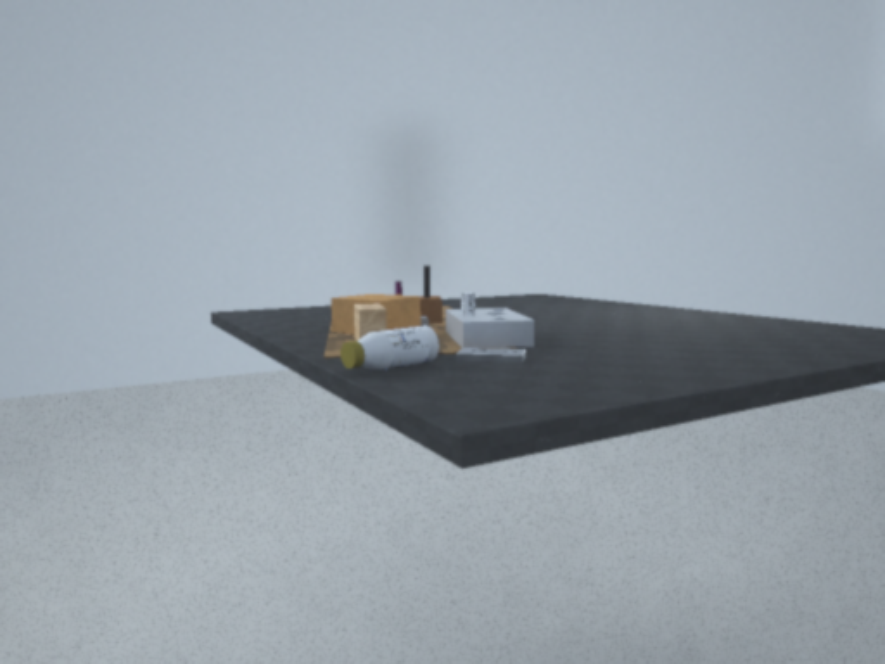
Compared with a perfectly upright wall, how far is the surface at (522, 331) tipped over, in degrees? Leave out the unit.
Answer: 0
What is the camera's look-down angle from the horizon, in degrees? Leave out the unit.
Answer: 8
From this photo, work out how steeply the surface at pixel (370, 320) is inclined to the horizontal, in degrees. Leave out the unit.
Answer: 90
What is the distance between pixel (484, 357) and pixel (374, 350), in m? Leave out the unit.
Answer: 0.150
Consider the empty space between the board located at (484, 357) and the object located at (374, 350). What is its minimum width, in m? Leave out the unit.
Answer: 0.031
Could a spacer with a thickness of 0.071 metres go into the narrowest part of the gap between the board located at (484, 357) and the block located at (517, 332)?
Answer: no
